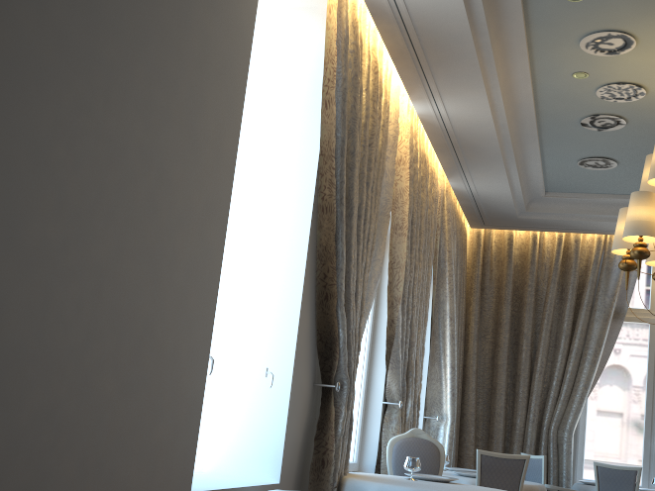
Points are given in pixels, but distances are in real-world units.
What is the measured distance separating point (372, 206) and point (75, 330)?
3861mm

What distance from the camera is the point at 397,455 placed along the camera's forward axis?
738 cm

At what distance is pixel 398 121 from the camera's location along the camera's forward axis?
8251 mm

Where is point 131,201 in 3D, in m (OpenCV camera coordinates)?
(-0.80, -0.18, 3.61)

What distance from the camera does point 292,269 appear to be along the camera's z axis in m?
5.88

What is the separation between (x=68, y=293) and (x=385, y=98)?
180 inches

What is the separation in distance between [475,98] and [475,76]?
47cm

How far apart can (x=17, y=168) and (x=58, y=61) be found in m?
0.44

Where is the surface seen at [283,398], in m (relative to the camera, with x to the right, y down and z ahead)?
(-0.28, 1.00, 5.70)

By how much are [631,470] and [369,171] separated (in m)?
4.39

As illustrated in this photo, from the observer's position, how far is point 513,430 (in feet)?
37.2

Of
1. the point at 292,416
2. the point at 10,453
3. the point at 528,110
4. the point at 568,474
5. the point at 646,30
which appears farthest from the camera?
the point at 568,474

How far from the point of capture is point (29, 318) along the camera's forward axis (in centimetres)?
298

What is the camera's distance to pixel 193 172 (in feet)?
13.6

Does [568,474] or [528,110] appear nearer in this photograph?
[528,110]

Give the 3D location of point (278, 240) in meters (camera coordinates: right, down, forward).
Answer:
(-0.33, -0.04, 5.96)

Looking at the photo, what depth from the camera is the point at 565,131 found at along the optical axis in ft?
29.0

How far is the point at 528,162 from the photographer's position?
975 centimetres

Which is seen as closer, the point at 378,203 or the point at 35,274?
the point at 35,274

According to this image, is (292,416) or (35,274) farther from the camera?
(292,416)

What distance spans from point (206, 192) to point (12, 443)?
1.72 m

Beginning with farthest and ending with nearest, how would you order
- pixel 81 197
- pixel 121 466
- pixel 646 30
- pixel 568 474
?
pixel 568 474 → pixel 646 30 → pixel 121 466 → pixel 81 197

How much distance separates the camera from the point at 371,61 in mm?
6892
